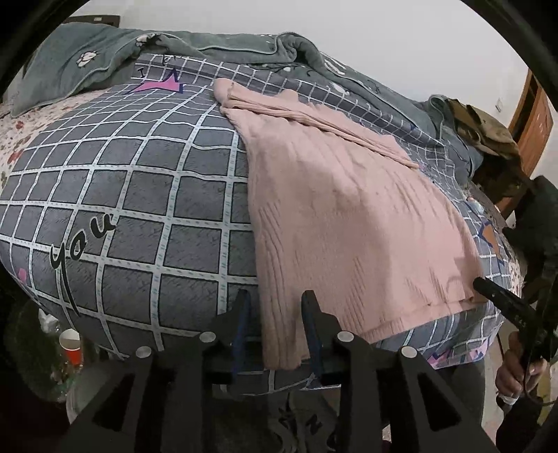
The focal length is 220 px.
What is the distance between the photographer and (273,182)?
0.147 metres

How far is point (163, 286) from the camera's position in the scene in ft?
0.383

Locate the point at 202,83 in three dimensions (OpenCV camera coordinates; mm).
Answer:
(-177, -380, 388)

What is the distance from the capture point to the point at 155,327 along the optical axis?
0.108 metres

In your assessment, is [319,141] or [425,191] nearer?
[319,141]

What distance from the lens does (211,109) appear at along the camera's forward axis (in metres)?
0.241

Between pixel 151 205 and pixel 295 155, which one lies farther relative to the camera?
pixel 295 155

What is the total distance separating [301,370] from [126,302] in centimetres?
12.5

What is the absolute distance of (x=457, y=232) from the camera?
230 mm

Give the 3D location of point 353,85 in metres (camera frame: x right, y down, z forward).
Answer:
(0.234, -0.474, 0.491)

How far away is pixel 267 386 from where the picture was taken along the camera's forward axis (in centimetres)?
12.9

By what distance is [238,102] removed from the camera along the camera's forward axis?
0.786 ft

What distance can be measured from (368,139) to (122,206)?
359 mm

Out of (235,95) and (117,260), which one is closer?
(117,260)

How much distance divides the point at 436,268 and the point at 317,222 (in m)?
0.150

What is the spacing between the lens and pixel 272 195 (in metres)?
0.143

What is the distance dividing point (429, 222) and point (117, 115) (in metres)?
0.399
